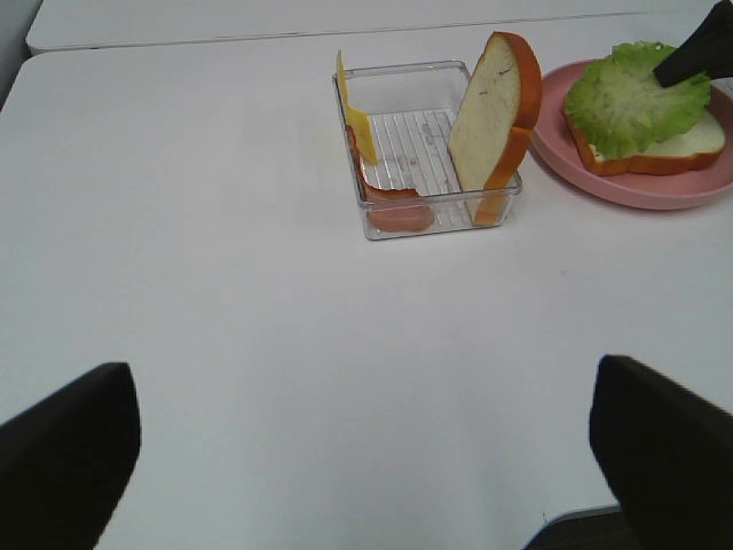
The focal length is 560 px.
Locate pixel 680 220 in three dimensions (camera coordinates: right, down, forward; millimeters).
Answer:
(277, -26, 499)

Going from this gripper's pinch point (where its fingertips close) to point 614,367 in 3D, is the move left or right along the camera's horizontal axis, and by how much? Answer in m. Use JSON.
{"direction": "right", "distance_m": 0.049}

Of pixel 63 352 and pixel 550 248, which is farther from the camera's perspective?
pixel 550 248

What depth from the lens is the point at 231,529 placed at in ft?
1.093

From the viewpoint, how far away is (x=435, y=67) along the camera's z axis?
1.873 feet

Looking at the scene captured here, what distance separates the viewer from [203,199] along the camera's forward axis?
510mm

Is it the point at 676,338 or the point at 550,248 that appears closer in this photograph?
the point at 676,338

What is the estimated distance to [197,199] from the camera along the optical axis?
50.9cm

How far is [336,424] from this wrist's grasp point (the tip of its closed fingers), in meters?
0.268

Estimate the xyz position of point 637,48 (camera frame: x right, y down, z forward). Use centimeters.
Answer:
(24.4, -18.0, 51.0)

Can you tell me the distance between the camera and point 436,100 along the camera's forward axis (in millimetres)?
598

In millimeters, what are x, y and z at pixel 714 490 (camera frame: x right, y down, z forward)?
(52, 36, 84)

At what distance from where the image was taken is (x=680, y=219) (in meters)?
0.500

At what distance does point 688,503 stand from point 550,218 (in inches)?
16.91

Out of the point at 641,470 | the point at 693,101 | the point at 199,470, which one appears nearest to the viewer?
the point at 641,470

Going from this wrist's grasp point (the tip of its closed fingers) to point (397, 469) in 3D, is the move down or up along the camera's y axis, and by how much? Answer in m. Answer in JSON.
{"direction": "down", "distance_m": 0.106}

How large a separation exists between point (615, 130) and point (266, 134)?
1.074 feet

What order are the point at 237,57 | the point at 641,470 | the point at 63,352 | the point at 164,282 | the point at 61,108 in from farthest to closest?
the point at 237,57
the point at 61,108
the point at 164,282
the point at 63,352
the point at 641,470

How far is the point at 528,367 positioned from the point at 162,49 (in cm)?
54.4

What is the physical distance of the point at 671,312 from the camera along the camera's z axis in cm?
43.6

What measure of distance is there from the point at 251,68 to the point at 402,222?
11.87 inches

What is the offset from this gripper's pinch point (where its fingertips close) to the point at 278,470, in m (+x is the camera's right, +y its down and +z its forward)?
(-0.053, 0.106, 0.235)

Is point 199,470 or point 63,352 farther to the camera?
point 63,352

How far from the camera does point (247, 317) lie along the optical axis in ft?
1.405

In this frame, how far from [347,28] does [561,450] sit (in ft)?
1.797

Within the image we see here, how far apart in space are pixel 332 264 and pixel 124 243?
0.576ft

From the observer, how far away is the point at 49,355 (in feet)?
1.333
